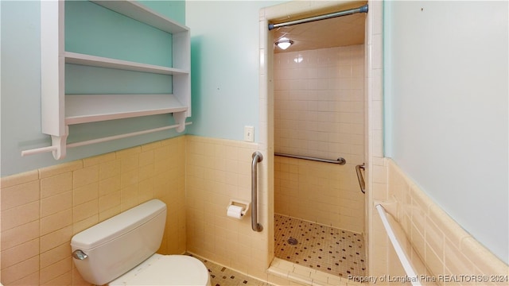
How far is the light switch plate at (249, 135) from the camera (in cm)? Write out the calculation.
Endpoints: (249, 125), (249, 141)
Real size: about 10.9 cm
Size in the image = 141 - 125 = 16 px
Focal length: about 230 px
Depth = focal length * real size / size in the image = 230 * 10.9 / 16 = 156.7 cm
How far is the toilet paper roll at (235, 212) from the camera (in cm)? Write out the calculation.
Endpoints: (226, 211), (242, 211)
Real size: about 10.6 cm
Size in the image = 242 - 226 = 16 px
Depth = focal length * real size / size in the image = 230 * 10.6 / 16 = 152.4 cm
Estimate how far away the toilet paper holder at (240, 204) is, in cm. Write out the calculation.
Endpoints: (226, 208), (249, 208)
Real size: about 16.0 cm
Size in the image = 249 - 226 = 23 px
Depth = focal length * real size / size in the image = 230 * 16.0 / 23 = 160.0 cm
